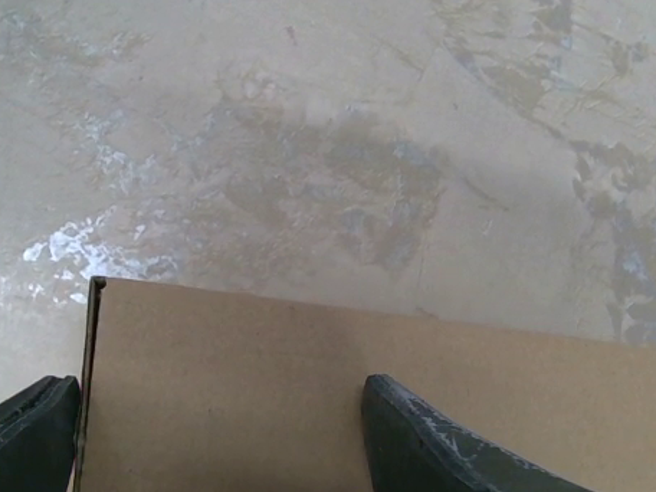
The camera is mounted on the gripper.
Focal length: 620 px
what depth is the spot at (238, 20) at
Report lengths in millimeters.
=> 344 millimeters.
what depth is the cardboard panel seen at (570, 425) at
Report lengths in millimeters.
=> 174 millimeters.
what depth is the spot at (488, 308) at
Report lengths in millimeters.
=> 377 millimeters.
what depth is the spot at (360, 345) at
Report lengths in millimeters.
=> 159 millimeters.
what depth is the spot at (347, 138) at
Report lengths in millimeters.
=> 358 millimeters.
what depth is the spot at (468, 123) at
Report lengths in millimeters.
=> 383 millimeters.
